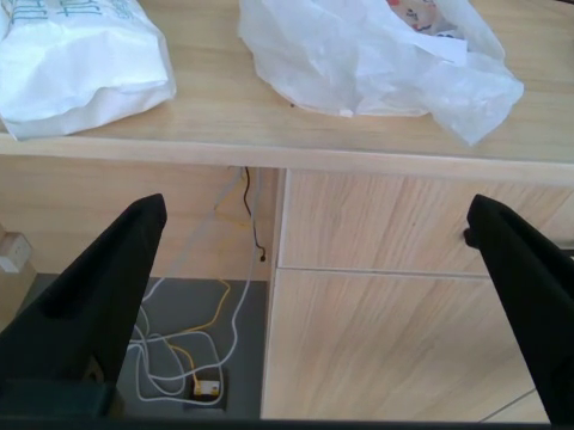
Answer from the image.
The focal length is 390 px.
Q1. What depth would a depth sensor at the camera report for the shopping bag @ <374, 60>?
A: 19.2 inches
B: 9.1 inches
C: 40.9 inches
D: 4.3 inches
A1. B: 9.1 inches

Q2. Tell me how much more distant the spot at <236, 219> is than the tissue pack @ <77, 60>.
A: 32.1 inches
B: 22.4 inches
A2. A: 32.1 inches

Q3. I'm trying to figure out if the spot at <158, 272> or the spot at <16, 36> is closer to the camera. Which?
A: the spot at <158, 272>
B: the spot at <16, 36>
A3. B: the spot at <16, 36>

Q4. Find the distance between the spot at <274, 324> and the camera.
A: 18.3 inches
B: 59.7 inches
C: 40.2 inches
D: 27.1 inches
A4. A: 18.3 inches

Q5. Please tell me the depth of the spot at <292, 233> as seen from the camera.
A: 48.9 inches
B: 26.1 inches
C: 14.0 inches
A5. C: 14.0 inches

Q6. Say how far the shopping bag @ <374, 60> is from the spot at <429, 283>.
A: 21.2 inches
B: 7.0 inches
C: 10.1 inches
D: 14.6 inches
A6. C: 10.1 inches

Q7. Estimate the camera's range to the spot at <209, 110>.
A: 6.5 inches
B: 3.5 inches
C: 12.1 inches
A7. C: 12.1 inches

Q8. Distance of the spot at <429, 283> from the lens?
A: 15.9 inches
B: 34.8 inches
A8. A: 15.9 inches

